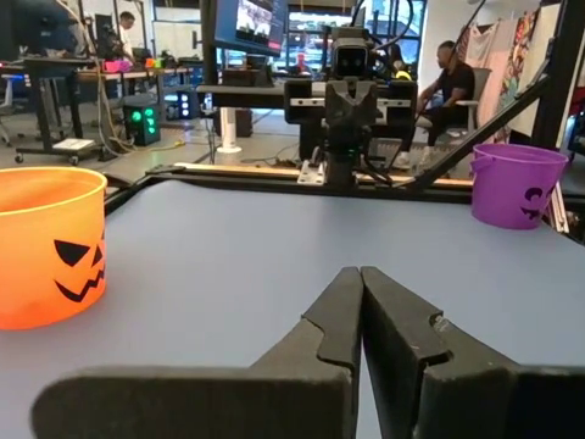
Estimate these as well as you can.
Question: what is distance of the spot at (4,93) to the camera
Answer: In camera coordinates, the spot at (4,93) has a depth of 16.5 feet.

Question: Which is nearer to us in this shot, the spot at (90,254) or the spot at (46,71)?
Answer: Of the spot at (90,254) and the spot at (46,71), the lower depth value goes to the spot at (90,254).

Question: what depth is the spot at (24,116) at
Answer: Looking through the camera, the spot at (24,116) is about 16.8 feet away.

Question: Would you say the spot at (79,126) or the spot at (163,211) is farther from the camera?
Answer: Of the spot at (79,126) and the spot at (163,211), the more distant from the viewpoint is the spot at (79,126).

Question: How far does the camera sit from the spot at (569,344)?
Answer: The range from the camera to the spot at (569,344) is 1.1 feet.

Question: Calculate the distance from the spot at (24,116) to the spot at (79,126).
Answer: The distance of the spot at (24,116) from the spot at (79,126) is about 2.8 feet.

